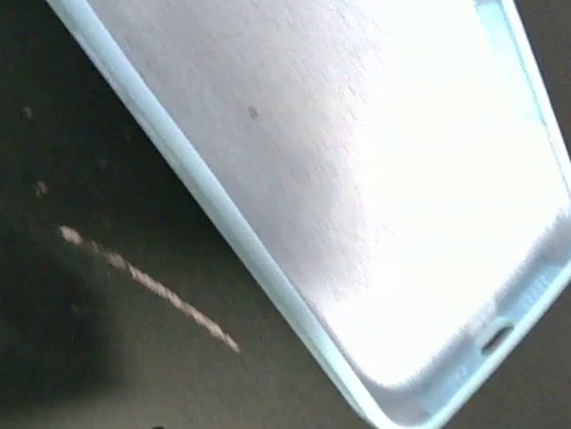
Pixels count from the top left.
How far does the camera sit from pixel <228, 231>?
Close to 10.8 cm.
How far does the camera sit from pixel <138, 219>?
Close to 10.5 cm.
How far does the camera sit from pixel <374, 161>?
Close to 12.5 cm.
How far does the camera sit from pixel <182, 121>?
Close to 10.5 cm.
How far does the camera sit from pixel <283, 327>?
Close to 12.2 cm.
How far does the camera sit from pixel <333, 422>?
Close to 13.3 cm.
